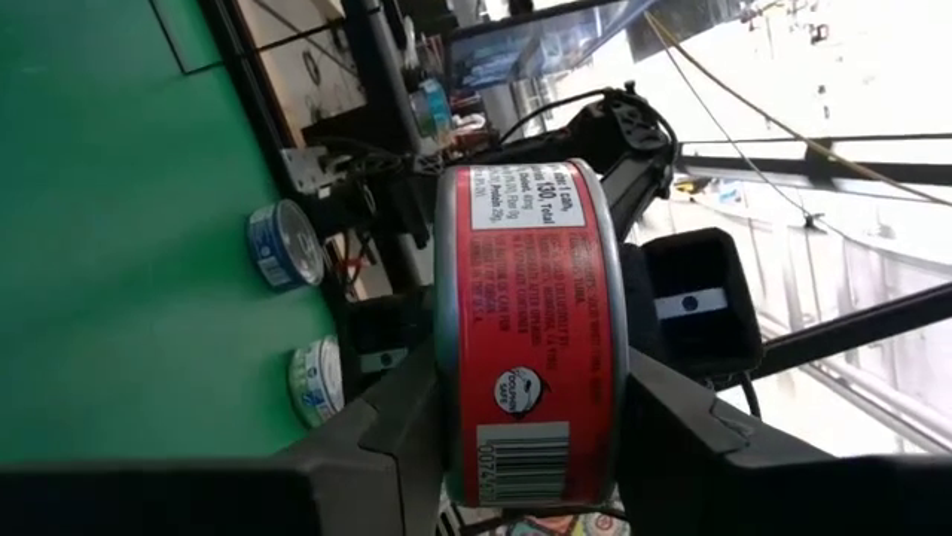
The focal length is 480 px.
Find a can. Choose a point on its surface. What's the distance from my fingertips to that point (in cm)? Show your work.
Where the fingertips would meet: pixel (525, 356), depth ≈ 11.0 cm
Can: pixel (530, 328), depth ≈ 8.5 cm
Ahead = object depth - fingertip depth = 8.5 - 11.0 = -2.5 cm
Right of the fingertips ≈ -0.1 cm
Down from the fingertips ≈ -0.9 cm
Straight-line distance = sqrt(ahead^2 + right^2 + down^2) = sqrt((-2.5)^2 + (-0.1)^2 + (-0.9)^2) = 2.7 cm
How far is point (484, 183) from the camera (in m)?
0.101
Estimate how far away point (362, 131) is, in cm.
84.8
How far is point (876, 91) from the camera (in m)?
2.328
